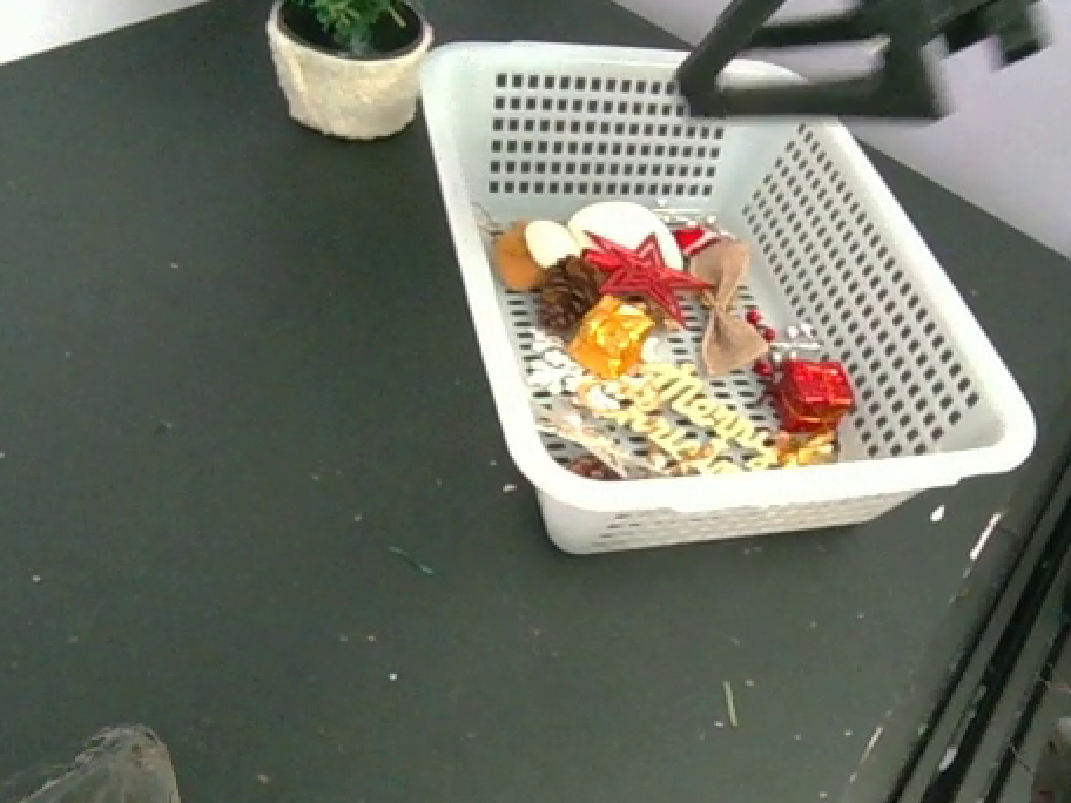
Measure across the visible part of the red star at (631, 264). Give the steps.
Physical size ~ 7.4 cm
Opposite edges: (592, 249), (697, 290)
Size in the image = sqrt((697 - 592)**2 + (290 - 249)**2) = 113 px
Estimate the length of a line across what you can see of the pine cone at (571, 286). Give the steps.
Physical size ~ 4.4 cm
Opposite edges: (543, 323), (588, 266)
Size in the image = sqrt((588 - 543)**2 + (323 - 266)**2) = 73 px
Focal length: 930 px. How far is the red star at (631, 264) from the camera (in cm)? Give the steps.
Depth = focal length * physical size / size in the image = 930 * 7.4 / 113 = 60.9 cm
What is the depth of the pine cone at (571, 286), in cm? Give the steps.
Depth = focal length * physical size / size in the image = 930 * 4.4 / 73 = 56.1 cm
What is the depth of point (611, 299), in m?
0.528
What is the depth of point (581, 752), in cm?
41.2
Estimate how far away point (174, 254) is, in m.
0.545
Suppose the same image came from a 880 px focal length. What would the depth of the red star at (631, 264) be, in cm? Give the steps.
Depth = focal length * physical size / size in the image = 880 * 7.4 / 113 = 57.6 cm
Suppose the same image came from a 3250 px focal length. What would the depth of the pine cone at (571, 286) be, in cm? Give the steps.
Depth = focal length * physical size / size in the image = 3250 * 4.4 / 73 = 195.9 cm
